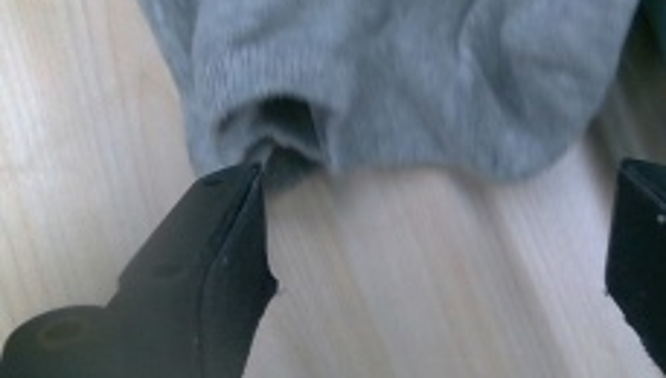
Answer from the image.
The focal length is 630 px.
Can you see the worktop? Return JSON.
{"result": true}
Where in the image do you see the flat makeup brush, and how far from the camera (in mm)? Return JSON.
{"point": null, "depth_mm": null}
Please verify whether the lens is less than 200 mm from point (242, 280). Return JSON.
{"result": true}
